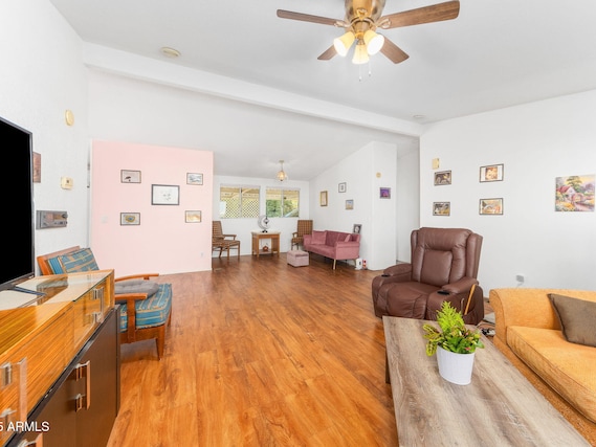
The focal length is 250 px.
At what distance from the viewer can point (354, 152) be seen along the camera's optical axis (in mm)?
5893

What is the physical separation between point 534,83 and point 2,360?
15.1ft

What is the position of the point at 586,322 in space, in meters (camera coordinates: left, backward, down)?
(-1.81, -1.46, 0.62)

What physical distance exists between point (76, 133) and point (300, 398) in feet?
9.52

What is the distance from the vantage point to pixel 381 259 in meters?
5.42

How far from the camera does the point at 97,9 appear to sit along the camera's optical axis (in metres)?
2.09

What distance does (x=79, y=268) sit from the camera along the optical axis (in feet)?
6.28

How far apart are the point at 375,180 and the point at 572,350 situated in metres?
4.33

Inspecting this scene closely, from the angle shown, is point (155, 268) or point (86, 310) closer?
point (86, 310)

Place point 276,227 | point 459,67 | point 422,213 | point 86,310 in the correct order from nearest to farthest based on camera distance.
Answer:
point 86,310
point 459,67
point 422,213
point 276,227

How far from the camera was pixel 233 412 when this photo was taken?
5.07 feet

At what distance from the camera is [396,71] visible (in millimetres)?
2755

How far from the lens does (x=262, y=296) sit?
3691 mm

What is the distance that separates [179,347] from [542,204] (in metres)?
4.73

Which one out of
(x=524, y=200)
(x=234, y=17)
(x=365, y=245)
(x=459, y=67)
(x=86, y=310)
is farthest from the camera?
(x=365, y=245)

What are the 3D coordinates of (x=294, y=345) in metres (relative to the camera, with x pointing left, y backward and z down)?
(0.02, -2.29, 1.14)

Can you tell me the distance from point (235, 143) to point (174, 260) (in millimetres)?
2671

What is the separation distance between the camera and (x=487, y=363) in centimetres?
128

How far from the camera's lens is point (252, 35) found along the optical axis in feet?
7.46

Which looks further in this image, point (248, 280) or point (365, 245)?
point (365, 245)

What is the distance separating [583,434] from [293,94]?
3906 millimetres

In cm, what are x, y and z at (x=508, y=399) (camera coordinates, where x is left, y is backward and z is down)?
(-92, -103, 77)
